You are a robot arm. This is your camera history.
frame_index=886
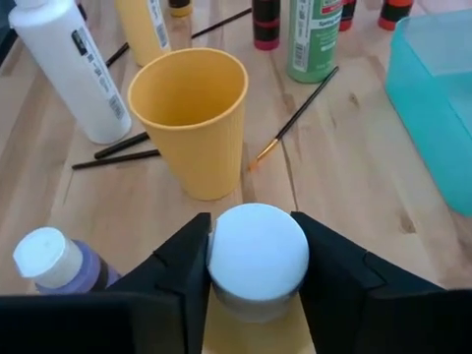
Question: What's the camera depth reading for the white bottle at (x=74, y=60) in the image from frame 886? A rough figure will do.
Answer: approximately 10 inches

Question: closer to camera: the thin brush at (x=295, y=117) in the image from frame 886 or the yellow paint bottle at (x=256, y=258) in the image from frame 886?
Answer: the yellow paint bottle

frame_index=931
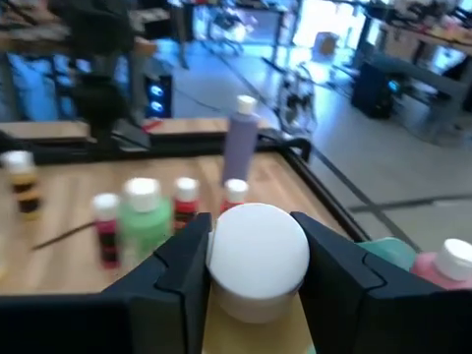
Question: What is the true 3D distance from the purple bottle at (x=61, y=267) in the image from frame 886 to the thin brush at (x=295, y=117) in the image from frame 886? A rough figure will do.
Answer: approximately 10 inches

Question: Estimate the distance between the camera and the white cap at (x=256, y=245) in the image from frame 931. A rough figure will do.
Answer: approximately 3 inches

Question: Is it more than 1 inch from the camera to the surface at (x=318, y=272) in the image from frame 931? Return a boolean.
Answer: true

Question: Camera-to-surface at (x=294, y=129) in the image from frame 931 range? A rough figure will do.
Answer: approximately 103 inches

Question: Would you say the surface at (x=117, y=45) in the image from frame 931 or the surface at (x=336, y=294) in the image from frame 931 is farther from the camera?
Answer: the surface at (x=117, y=45) in the image from frame 931

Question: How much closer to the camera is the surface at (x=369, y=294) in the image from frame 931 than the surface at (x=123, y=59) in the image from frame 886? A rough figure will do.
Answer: 14 inches

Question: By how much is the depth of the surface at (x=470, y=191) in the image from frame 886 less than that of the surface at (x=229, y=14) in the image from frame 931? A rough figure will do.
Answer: 164 inches

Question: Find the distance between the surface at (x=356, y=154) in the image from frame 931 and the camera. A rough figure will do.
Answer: approximately 104 inches

